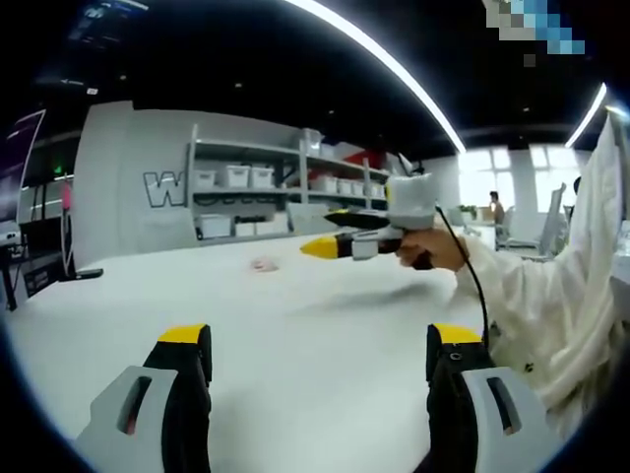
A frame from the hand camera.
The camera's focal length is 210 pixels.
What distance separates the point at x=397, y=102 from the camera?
Depth: 279.7 cm.

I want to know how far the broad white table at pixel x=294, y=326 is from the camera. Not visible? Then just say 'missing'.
I'd say 22.5 cm.

